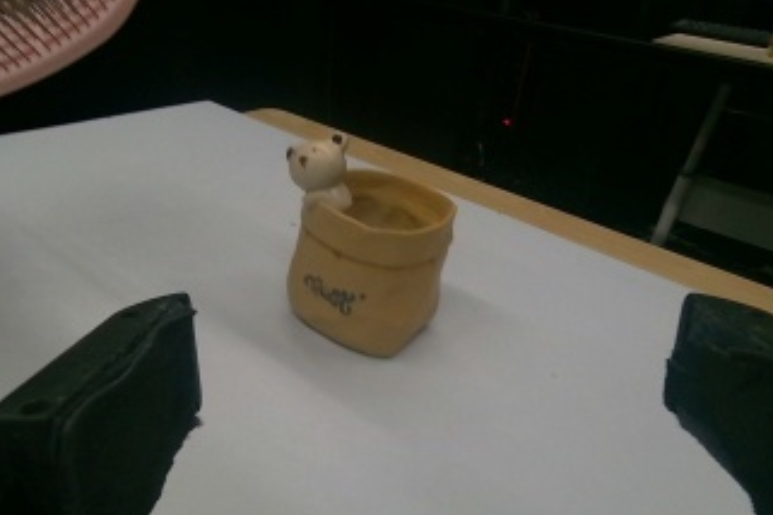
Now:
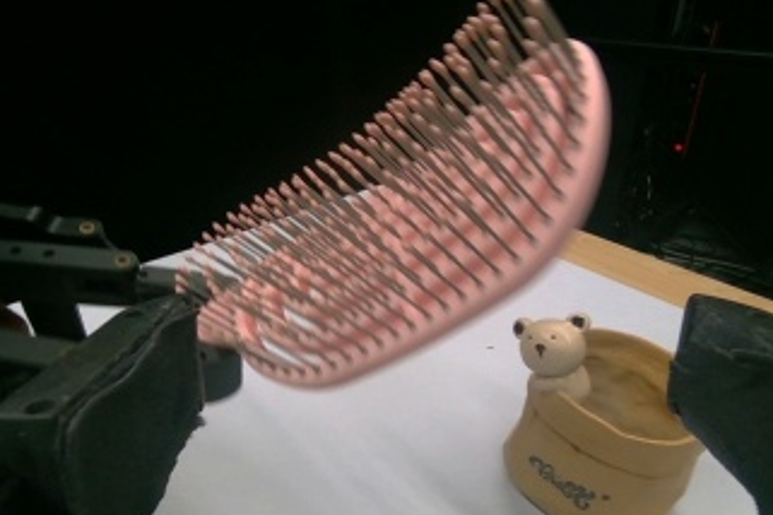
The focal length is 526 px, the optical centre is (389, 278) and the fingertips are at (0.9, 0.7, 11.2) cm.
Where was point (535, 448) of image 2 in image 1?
[308, 267]
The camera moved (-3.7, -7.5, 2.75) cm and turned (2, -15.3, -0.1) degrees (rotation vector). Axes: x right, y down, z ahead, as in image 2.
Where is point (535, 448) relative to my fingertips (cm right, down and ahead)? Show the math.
Same point in image 1: (308, 267)
Lens distortion: small
With the camera's turn undone = (308, 267) rotated by (-2, 15.3, 0.1) degrees = (449, 285)
Parallax in y = 285 - 448 = -163 px
Pixels from centre = 285 - 278 = 7 px
Depth = (focal length · move down - pixels from centre · move ahead) / parallax = (526 · (-7.5) - 7 · 2.75) / (-163) = (-3945 - 19.25) / (-163) = -3964.25 / (-163) = 24.3 cm
Right of the camera = (x - centre x) · depth / focal length = (535 - 389) · 24.3 / 526 = 6.7 cm
Down from the camera = (y - centre y) · depth / focal length = (448 - 278) · 24.3 / 526 = 7.9 cm
From the fingertips = (right, down, depth) - fingertips = (6.7, 7.9, 24.3) - (0.9, 0.7, 11.2) = (5.8, 7.2, 13.1) cm
Is that point where the fingertips would close? no
